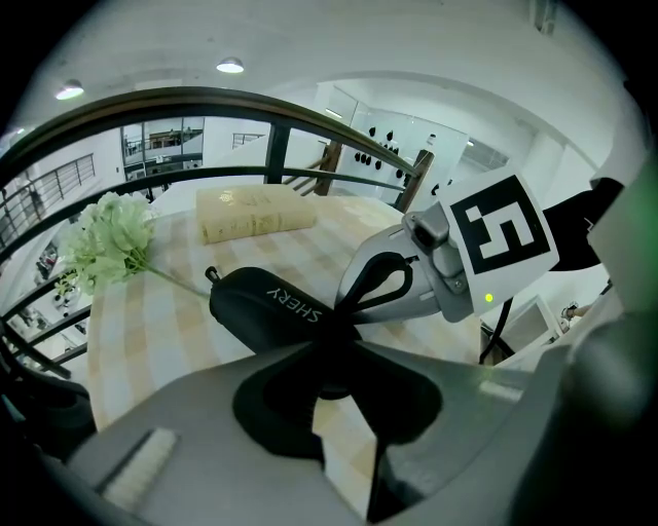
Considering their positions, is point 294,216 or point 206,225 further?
point 294,216

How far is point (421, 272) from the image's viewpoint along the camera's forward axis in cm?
12.3

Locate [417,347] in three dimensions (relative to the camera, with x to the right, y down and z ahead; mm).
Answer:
(114, 108, 174)

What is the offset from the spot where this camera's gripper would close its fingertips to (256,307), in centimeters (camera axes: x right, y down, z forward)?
(-6.7, -1.9, 0.5)

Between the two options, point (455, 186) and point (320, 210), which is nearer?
point (455, 186)

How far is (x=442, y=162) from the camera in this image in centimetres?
238.9

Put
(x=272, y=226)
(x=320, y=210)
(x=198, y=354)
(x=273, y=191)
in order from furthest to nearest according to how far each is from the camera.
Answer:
(x=320, y=210)
(x=273, y=191)
(x=272, y=226)
(x=198, y=354)

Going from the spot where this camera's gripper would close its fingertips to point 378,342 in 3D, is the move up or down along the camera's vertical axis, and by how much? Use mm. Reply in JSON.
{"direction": "down", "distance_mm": 39}

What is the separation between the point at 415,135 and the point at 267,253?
402.4 cm

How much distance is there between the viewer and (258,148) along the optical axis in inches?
55.63

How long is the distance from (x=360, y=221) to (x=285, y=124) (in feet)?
1.309

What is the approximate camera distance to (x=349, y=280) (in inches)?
6.28

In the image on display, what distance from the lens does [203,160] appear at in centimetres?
330.5

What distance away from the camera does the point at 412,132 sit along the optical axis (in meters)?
2.482

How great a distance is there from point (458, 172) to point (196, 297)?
467.5 cm

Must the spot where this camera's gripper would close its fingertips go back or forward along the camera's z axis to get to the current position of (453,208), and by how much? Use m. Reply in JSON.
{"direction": "back", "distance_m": 0.024}

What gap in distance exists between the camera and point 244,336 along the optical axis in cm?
11.7

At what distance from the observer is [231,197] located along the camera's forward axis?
0.247m

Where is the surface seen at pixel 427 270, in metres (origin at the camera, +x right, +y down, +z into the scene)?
(0.081, 0.005, 0.118)

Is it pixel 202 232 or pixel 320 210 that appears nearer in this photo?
pixel 202 232

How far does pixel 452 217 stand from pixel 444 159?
12.363 ft

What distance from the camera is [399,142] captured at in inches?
108.35

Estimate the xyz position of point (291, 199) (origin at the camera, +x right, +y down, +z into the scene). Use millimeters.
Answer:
(-82, -138, 309)

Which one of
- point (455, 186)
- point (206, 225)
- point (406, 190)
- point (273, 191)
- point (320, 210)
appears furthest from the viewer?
point (406, 190)

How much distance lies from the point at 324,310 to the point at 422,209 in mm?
3751

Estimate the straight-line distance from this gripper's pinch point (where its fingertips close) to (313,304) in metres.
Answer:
0.035

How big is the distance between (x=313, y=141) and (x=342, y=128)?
1795 mm
